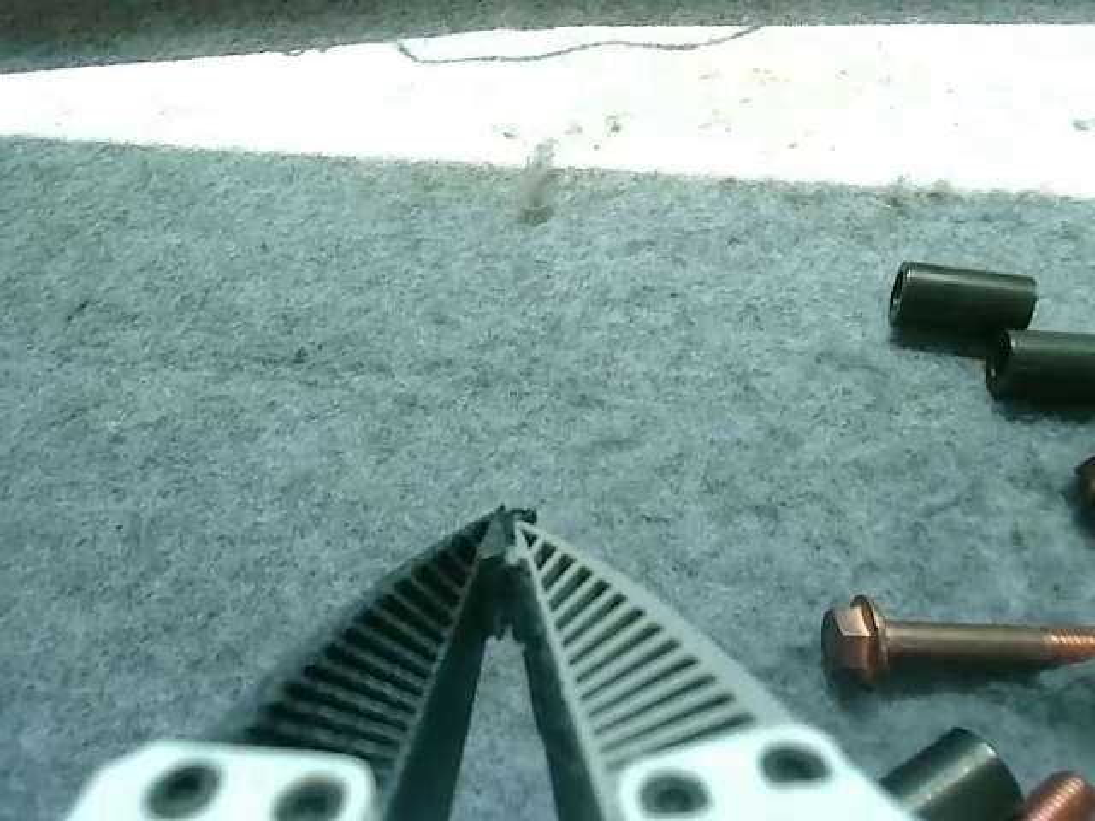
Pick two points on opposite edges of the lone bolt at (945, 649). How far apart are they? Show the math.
Actual span ≈ 5.2 cm
Edges: (821, 633), (1057, 665)
Apparent span = sqrt((1057 - 821)^2 + (665 - 633)^2) = 238 px
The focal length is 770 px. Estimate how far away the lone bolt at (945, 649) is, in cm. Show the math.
Depth = focal length * actual span / apparent span = 770 * 5.2 / 238 = 16.8 cm
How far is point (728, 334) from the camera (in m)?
0.235
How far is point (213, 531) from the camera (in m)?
0.221
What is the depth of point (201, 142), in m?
0.314
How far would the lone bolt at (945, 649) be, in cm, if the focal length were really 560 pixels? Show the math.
Depth = focal length * actual span / apparent span = 560 * 5.2 / 238 = 12.2 cm
